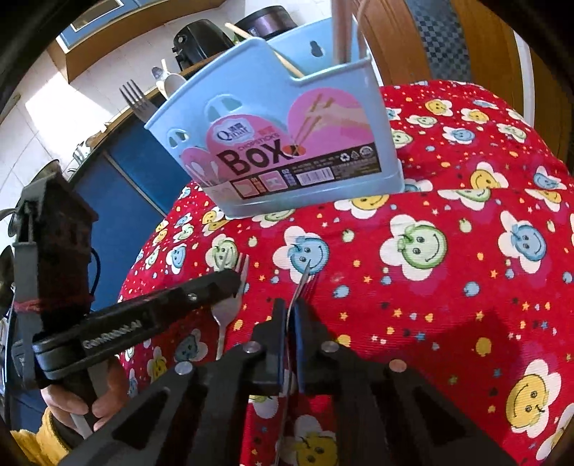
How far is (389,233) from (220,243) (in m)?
0.139

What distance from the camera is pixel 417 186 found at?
0.482 ft

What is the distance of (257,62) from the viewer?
3.48 inches

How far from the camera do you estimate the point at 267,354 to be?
3.06 inches

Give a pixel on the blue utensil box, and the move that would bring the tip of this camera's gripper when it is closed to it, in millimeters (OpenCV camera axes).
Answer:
[287,157], offset (-2, -100, 16)

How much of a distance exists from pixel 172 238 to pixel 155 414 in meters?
0.263

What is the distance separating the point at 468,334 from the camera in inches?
2.83

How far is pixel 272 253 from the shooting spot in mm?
159

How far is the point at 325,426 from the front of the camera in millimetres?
81

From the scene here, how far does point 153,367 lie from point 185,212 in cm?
24.7

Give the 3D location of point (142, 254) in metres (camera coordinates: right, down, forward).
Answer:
(-0.239, 0.010, 0.304)

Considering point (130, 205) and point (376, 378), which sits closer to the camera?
point (376, 378)

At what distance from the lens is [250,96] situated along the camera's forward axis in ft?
0.356

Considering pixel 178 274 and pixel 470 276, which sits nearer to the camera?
pixel 470 276

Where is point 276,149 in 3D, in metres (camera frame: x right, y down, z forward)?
(-0.008, -0.068, 0.141)

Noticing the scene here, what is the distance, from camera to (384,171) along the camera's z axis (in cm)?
13.8

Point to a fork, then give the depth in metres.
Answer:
(227, 310), 0.149 metres

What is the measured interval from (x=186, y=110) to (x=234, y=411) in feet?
0.576

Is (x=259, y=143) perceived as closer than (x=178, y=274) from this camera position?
Yes
